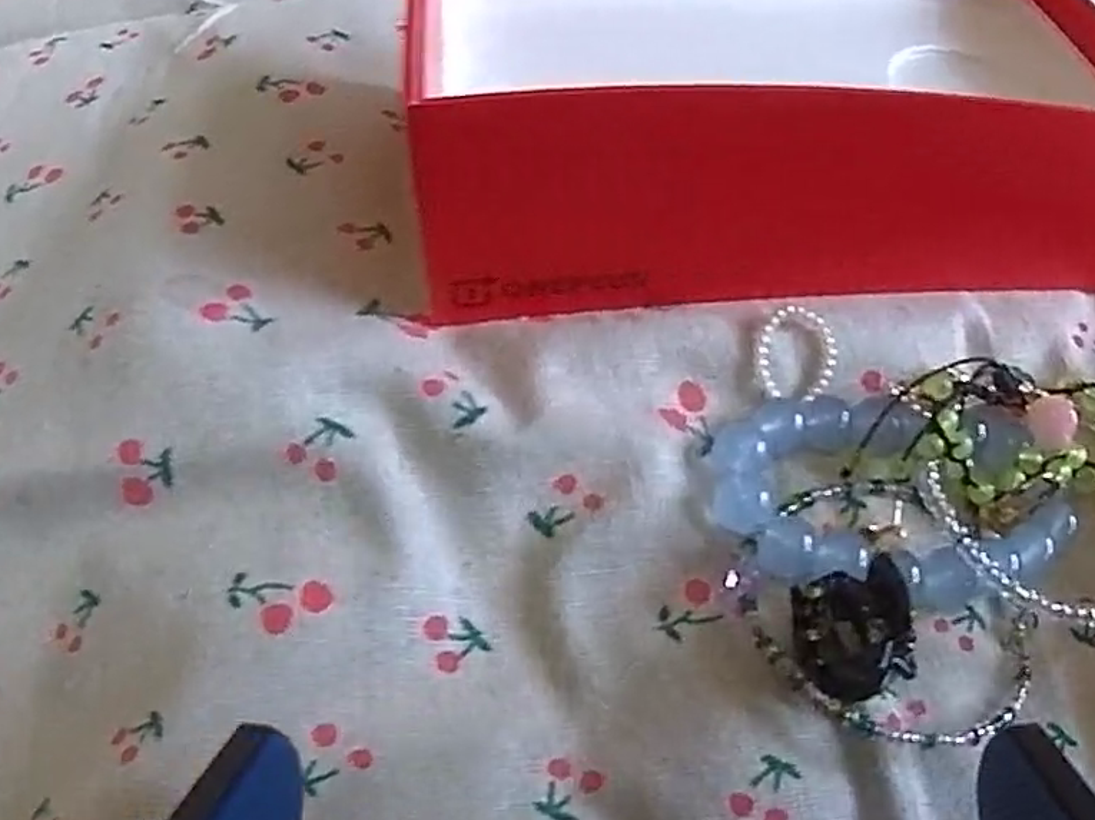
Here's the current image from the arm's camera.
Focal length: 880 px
Comparing the open red box @ x=759, y=226 with the black charm, is it an error to call the open red box @ x=759, y=226 the larger one?
no
If you resized a life-size image of the open red box @ x=759, y=226 to match the actual dimensions of the black charm, would you be enlarging it?
no
To centre the black charm in the photo, should the camera be panned right or left?
right
Imagine wiping the image blank with a sideways stroke beginning at the right border. Does the open red box @ x=759, y=226 vanish ahead of the centre point?
yes
